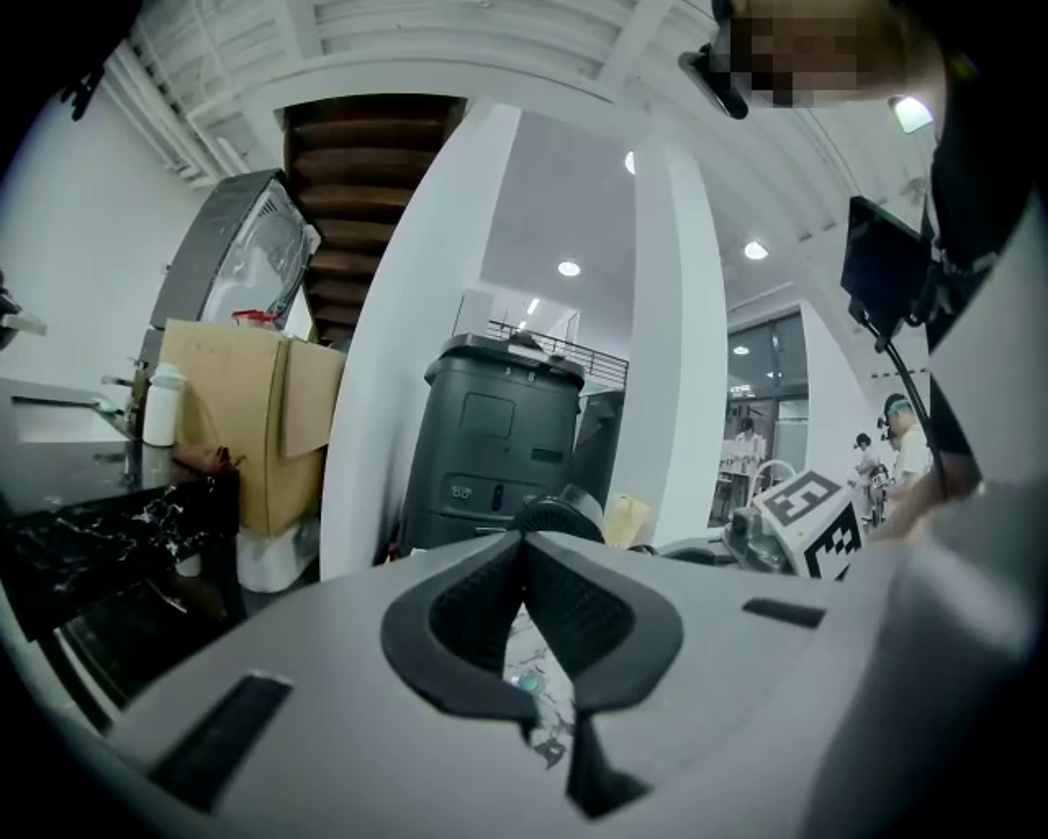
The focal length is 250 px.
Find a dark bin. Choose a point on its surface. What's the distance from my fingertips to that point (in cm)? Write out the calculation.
Where the fingertips would meet: at (538, 529), depth ≈ 11.0 cm
Dark bin: at (490, 441), depth ≈ 75.5 cm
Ahead = object depth − fingertip depth = 75.5 − 11.0 = 64.5 cm
Right of the fingertips ≈ -10.5 cm
Down from the fingertips ≈ 2.7 cm
Distance = √(ahead² + right² + down²) = √(64.5² + (-10.5)² + 2.7²) = 65.4 cm
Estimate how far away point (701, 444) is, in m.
0.562
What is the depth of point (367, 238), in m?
1.415
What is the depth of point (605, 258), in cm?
471.7
